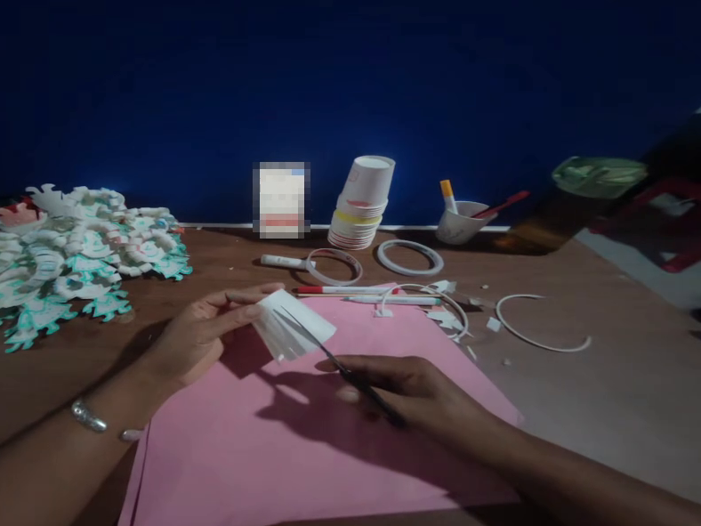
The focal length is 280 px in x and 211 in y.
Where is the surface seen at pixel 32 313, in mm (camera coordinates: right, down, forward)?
(-365, 84, 251)

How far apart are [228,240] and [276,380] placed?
0.946 ft

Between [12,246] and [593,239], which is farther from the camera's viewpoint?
[593,239]

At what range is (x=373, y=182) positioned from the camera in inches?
15.07

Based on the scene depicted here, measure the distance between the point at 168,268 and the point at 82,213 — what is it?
0.16 metres

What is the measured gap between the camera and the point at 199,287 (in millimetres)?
362

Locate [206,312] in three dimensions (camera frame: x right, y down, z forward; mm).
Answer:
(-138, 66, 258)

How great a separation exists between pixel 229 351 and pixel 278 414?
0.295 ft

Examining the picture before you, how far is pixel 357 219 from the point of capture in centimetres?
42.8

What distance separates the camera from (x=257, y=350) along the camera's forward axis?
310mm

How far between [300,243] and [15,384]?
414 millimetres

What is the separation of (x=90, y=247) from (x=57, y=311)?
11.0 centimetres

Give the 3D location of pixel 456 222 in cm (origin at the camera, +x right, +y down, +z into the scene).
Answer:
(15.8, -8.6, 50.8)

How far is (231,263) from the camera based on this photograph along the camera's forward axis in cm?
40.9

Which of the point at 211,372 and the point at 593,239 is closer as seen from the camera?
the point at 211,372

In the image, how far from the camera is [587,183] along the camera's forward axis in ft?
1.44

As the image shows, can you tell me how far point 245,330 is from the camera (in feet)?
1.03

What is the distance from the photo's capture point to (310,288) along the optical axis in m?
0.39

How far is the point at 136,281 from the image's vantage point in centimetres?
34.6

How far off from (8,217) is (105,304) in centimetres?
18.4
